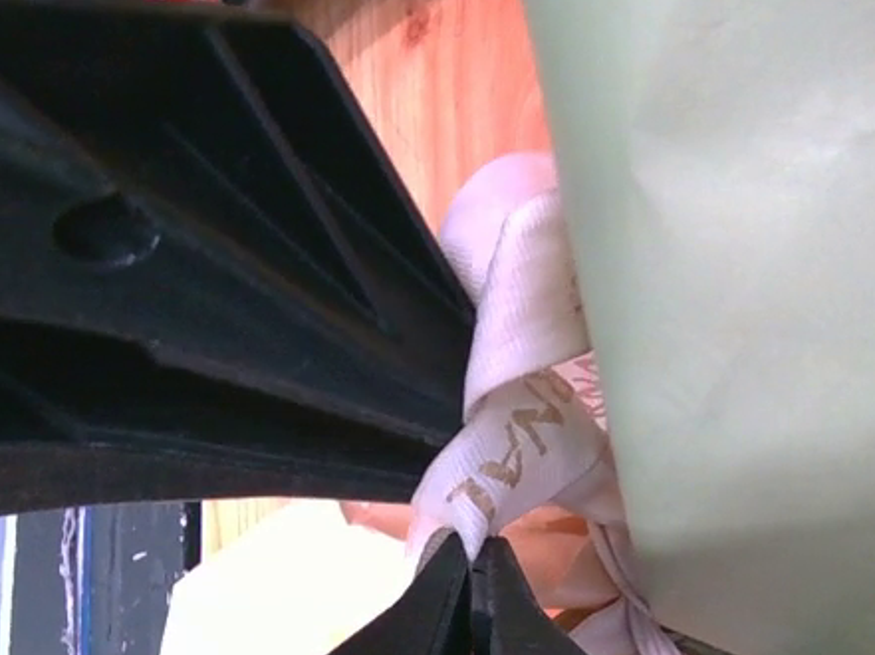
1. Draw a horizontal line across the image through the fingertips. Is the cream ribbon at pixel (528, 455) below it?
no
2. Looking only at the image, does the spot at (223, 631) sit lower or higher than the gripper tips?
lower
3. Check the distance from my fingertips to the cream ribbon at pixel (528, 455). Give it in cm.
3
